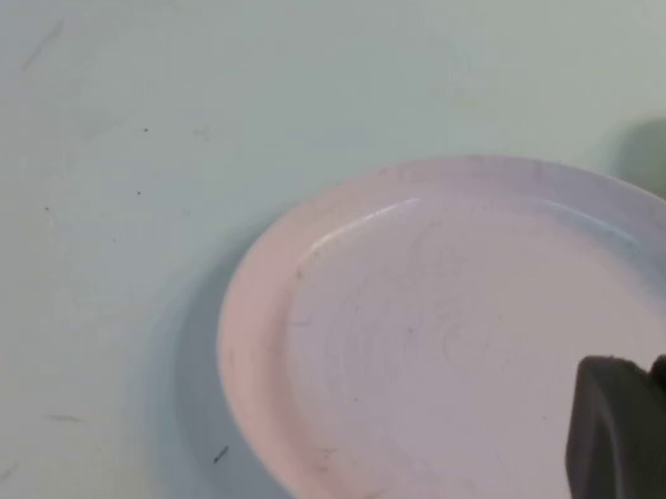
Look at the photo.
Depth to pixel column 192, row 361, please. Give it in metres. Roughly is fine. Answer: 0.29 m
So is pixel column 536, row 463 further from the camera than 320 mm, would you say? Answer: no
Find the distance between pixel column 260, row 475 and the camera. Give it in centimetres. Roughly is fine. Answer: 25 cm
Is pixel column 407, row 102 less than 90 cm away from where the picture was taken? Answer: yes
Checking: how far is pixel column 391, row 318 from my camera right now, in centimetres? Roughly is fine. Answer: 29 cm
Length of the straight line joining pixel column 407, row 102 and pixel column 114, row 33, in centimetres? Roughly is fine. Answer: 21 cm
